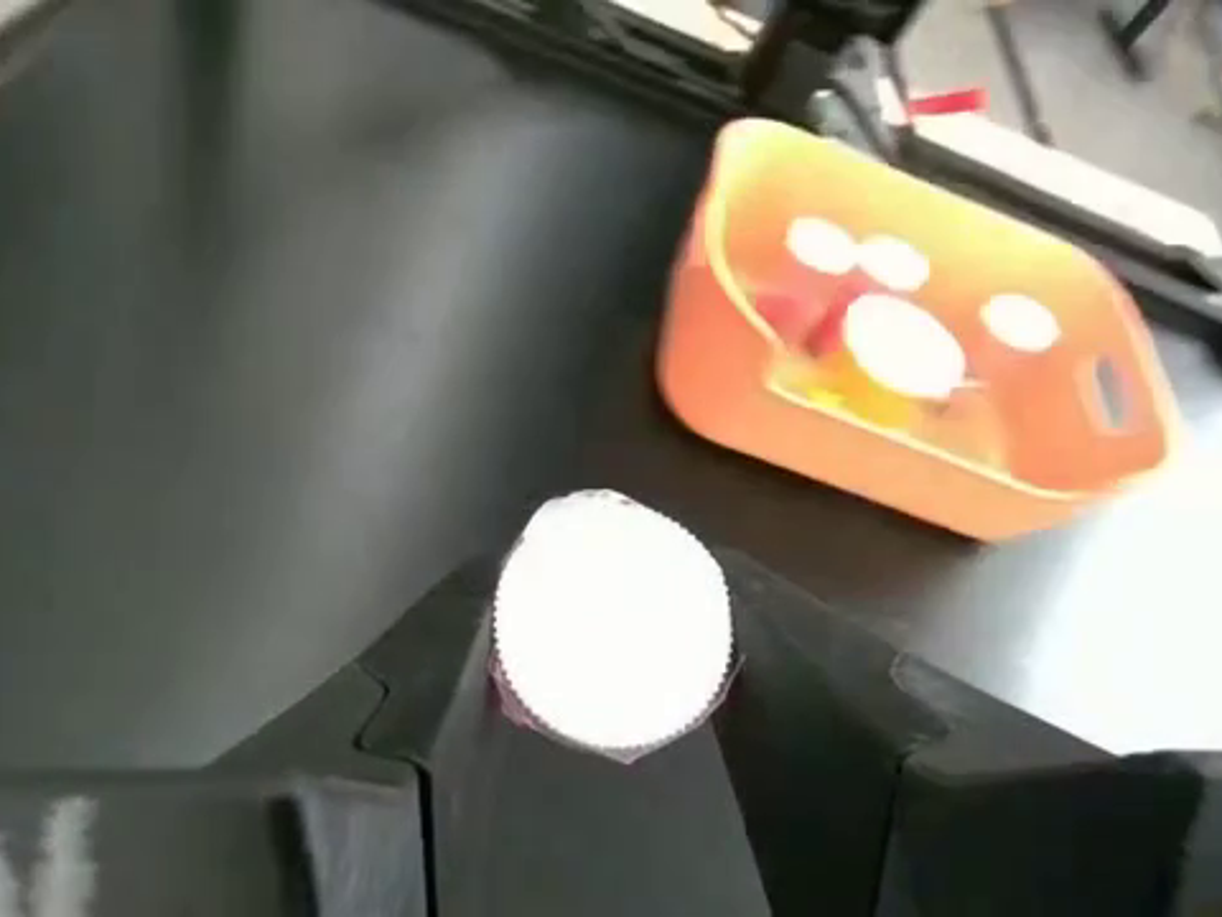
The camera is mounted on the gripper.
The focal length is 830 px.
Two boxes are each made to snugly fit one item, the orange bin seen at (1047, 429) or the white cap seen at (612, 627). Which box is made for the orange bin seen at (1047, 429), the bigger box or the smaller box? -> The bigger box
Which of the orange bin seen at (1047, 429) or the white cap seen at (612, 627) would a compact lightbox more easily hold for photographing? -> The white cap
